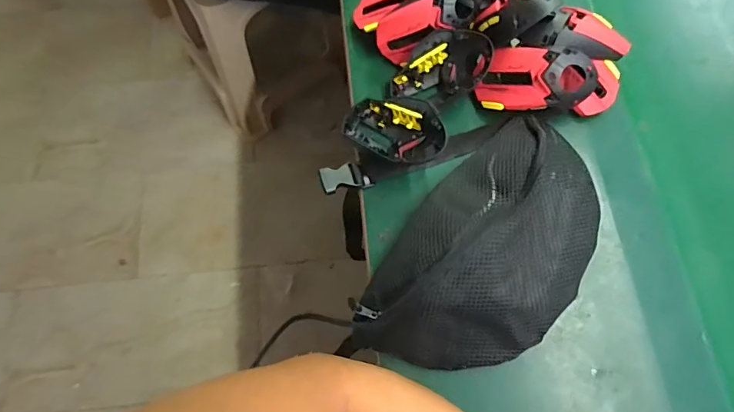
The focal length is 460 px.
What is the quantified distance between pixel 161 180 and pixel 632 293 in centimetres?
114.8

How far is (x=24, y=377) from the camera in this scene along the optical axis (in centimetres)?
107.8

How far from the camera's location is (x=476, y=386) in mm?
433

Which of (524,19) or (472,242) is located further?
(524,19)

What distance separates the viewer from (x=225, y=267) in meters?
1.187

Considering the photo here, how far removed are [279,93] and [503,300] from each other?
3.090 feet

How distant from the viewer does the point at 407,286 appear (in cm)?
38.9

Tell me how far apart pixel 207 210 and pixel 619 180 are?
3.357 ft

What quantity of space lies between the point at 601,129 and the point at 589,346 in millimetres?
225

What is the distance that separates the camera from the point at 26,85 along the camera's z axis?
1269 mm

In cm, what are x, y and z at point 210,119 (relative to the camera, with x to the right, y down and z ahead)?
(-44.3, -24.4, 130.8)

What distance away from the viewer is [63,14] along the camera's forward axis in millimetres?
1282

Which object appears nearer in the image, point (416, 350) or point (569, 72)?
point (416, 350)

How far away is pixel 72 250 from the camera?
3.680ft

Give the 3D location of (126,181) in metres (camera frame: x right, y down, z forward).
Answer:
(-0.634, -0.064, 1.228)

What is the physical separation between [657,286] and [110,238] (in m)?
1.167

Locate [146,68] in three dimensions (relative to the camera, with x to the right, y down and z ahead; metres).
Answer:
(-0.616, -0.386, 1.294)

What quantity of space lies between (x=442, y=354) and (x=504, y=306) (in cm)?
7.2

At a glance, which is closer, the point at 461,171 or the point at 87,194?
the point at 461,171

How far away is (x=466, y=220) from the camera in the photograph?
0.397 m

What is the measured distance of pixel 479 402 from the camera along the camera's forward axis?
0.429 metres

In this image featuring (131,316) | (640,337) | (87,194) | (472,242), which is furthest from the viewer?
(87,194)

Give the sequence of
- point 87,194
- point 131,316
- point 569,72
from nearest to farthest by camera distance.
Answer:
point 569,72 < point 131,316 < point 87,194
